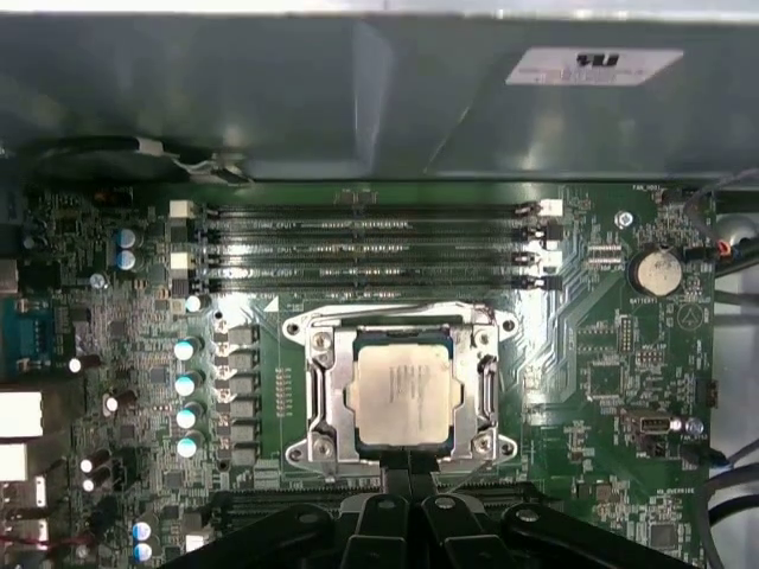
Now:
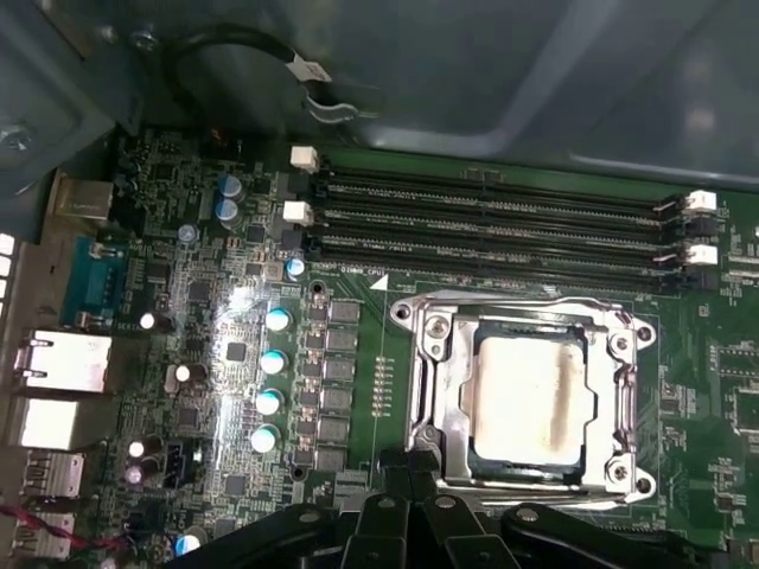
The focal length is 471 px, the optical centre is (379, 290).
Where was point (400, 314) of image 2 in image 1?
[290, 331]
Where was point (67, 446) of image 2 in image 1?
[24, 477]
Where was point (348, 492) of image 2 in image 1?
[265, 477]
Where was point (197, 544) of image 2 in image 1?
[149, 529]
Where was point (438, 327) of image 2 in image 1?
[322, 342]
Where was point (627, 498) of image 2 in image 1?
[493, 461]
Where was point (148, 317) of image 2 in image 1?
[75, 361]
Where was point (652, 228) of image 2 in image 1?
[513, 231]
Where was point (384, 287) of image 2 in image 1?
[276, 308]
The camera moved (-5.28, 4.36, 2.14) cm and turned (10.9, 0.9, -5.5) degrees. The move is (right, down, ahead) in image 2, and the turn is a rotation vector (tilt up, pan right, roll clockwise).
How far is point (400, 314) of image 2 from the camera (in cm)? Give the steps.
Same point in image 1: (290, 331)
Lens distortion: small
Without the rotation = (290, 331) rotated by (-10.9, -0.9, 5.5) degrees = (271, 414)
Disparity in x = 271 - 400 = -129 px
Pixels from centre = 271 - 379 = -108 px
Depth = (focal length * move right - pixels from centre * move ahead) / disparity = (471 * (-5.28) - (-108) * 2.14) / (-129) = (-2486.88 - (-231.12)) / (-129) = -2255.76 / (-129) = 17.5 cm
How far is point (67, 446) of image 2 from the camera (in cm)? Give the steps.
Same point in image 1: (24, 477)
Lens distortion: small
Without the rotation = (24, 477) rotated by (-10.9, -0.9, 5.5) degrees = (-45, 553)
Disparity in x = -45 - 67 = -112 px
Pixels from centre = -45 - 379 = -424 px
Depth = (focal length * move right - pixels from centre * move ahead) / disparity = (471 * (-5.28) - (-424) * 2.14) / (-112) = (-2486.88 - (-907.36)) / (-112) = -1579.52 / (-112) = 14.1 cm
